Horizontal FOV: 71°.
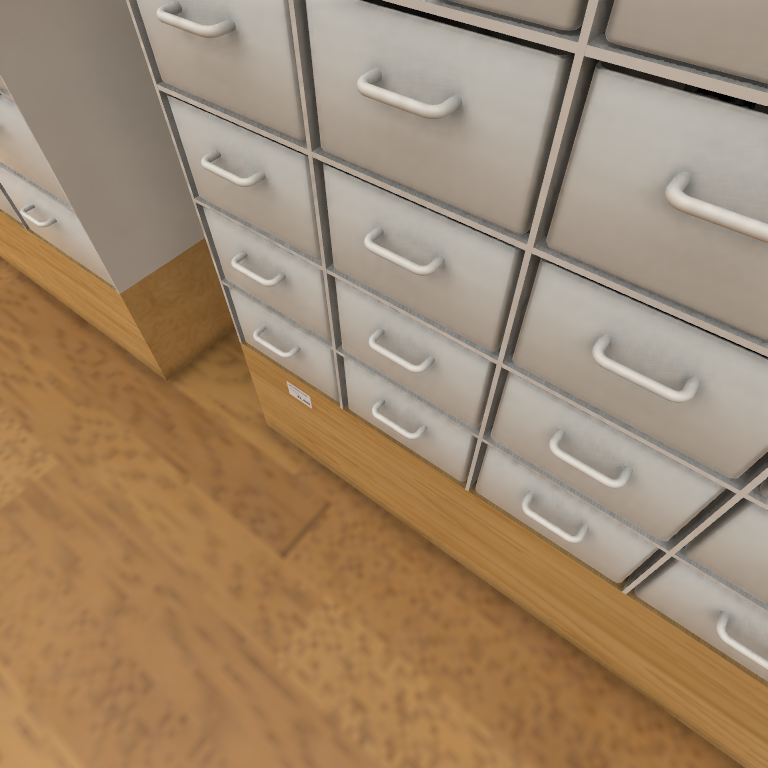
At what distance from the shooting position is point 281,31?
492 mm

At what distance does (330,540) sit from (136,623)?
39.3 cm

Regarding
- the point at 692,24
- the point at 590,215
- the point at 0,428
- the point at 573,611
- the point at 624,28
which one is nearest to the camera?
the point at 692,24

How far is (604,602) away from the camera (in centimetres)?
81.1

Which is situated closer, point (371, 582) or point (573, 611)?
point (573, 611)

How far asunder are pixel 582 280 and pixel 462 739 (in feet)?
2.685

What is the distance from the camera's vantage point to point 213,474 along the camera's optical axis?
120.9 cm

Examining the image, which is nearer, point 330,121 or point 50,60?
point 330,121

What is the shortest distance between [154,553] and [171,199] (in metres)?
0.732

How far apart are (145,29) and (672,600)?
3.123ft

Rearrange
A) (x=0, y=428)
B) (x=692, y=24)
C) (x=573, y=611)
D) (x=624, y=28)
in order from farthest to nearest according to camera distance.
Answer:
(x=0, y=428)
(x=573, y=611)
(x=624, y=28)
(x=692, y=24)

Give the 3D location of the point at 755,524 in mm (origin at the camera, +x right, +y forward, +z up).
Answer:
(361, 523, -137)

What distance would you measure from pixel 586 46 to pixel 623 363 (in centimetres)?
26.5

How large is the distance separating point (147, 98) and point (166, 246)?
0.295 metres

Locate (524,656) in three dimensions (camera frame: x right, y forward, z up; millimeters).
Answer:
(256, 981, -497)

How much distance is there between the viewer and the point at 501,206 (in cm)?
46.7

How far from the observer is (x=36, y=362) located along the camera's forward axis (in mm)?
1410

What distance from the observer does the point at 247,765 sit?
2.909ft

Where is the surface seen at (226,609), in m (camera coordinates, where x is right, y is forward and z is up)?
(-0.303, 1.035, -0.434)

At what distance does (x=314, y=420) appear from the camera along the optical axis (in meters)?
1.073

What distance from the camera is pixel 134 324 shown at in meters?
1.215

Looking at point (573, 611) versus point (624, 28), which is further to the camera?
point (573, 611)

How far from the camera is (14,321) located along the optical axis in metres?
1.500
